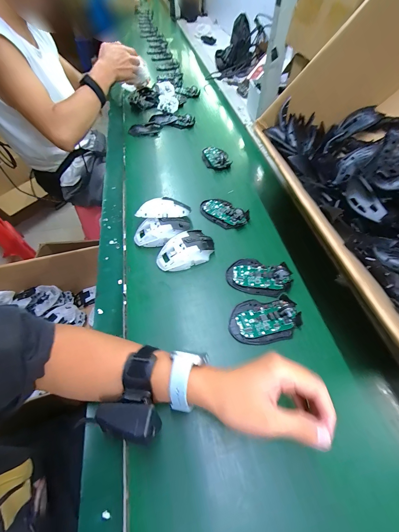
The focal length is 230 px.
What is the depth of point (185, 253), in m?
0.437
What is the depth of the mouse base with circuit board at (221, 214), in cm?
52.5
